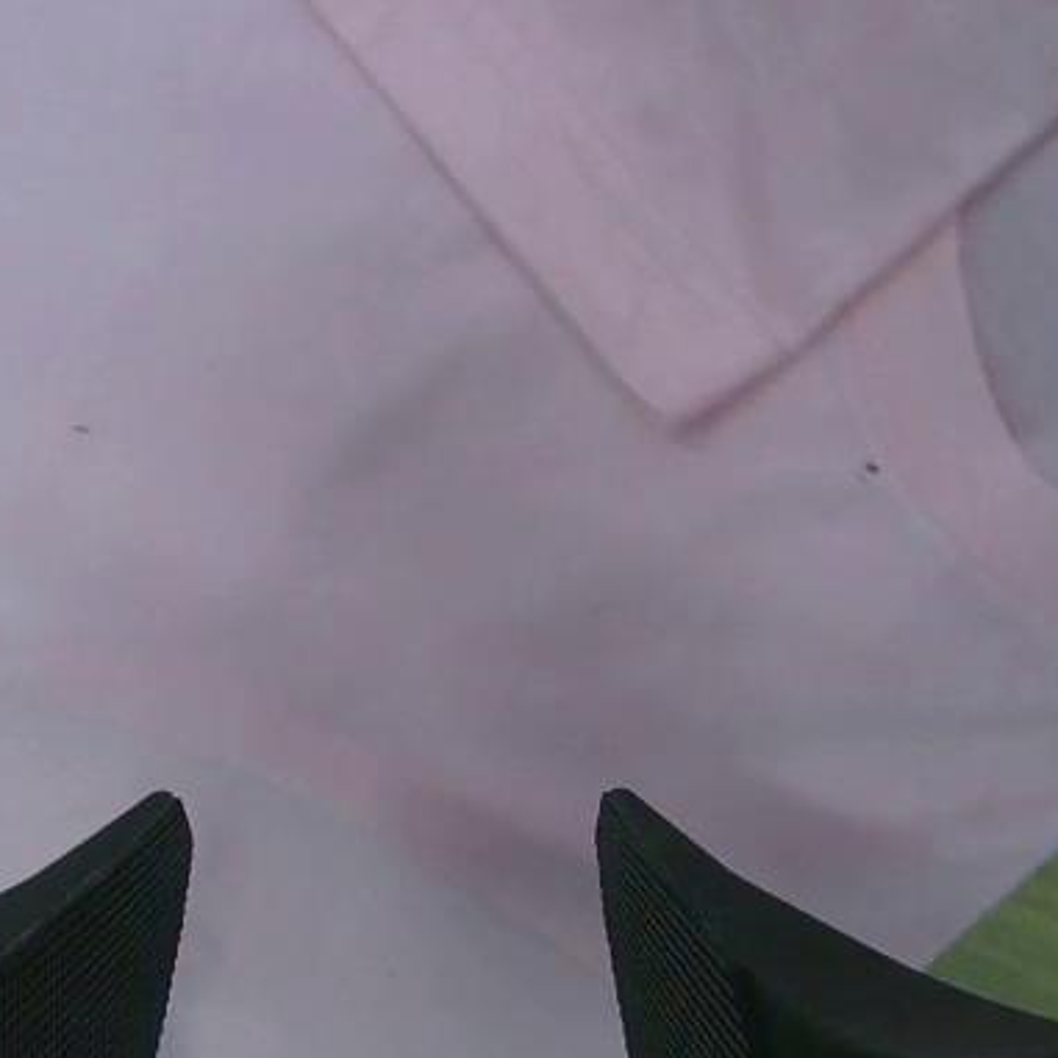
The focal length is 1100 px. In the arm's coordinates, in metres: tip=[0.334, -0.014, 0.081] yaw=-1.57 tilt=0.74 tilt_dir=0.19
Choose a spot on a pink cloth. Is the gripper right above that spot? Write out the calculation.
Pink cloth: at (395, 429)
Where the gripper would land: (456, 727)
Offset right in the image ≈ -0.011 m
Offset up in the image ≈ 0.055 m
Image right, in the arm's axes = (cos(yaw), sin(yaw)) = (cos(-1.57), sin(-1.57)) = (0.001, -1.000)
Image up, in the arm's axes = (-sin(yaw), cos(yaw)) = (1.000, 0.001)
Move = offset right * image right + offset up * image up = -0.011 * (0.001, -1.000) + 0.055 * (1.000, 0.001) = (0.055, 0.011) m
New position = tip + move = (0.334, -0.014) + (0.055, 0.011) = (0.389, -0.003) m
Length of the move = sqrt(0.055^2 + 0.011^2) = 0.056 m
Lined up (within 0.02 m)? 0.056 >= 0.02, so no
